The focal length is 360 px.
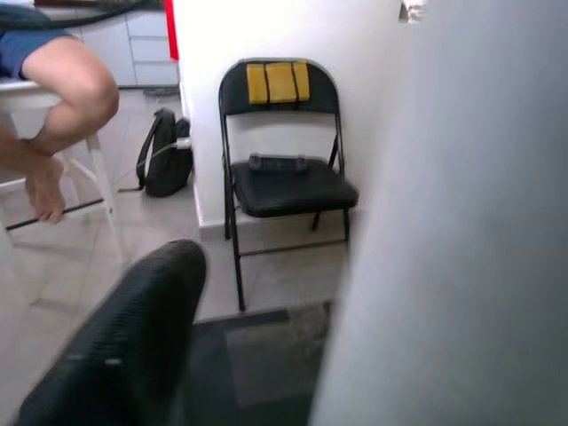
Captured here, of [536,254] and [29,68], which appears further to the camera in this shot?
[29,68]

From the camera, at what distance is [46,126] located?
97.8 centimetres

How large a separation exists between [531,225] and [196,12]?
1126mm

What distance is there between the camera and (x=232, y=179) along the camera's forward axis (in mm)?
1141

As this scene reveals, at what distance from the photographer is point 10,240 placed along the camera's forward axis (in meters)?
1.065

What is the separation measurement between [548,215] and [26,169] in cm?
120.5

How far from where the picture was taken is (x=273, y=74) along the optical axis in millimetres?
1126

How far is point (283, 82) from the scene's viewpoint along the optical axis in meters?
1.142

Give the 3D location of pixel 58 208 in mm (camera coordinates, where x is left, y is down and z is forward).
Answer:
(690, -2, 1093)

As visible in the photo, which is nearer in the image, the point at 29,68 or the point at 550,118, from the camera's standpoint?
the point at 550,118

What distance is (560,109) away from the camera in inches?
5.45

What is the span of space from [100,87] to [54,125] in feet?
0.568

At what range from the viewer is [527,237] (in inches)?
4.25

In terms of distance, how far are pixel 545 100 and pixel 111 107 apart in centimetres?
104.4

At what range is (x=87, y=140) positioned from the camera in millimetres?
1075

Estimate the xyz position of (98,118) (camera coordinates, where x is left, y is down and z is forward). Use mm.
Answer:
(507, -247, 977)

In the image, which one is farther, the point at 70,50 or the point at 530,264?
the point at 70,50
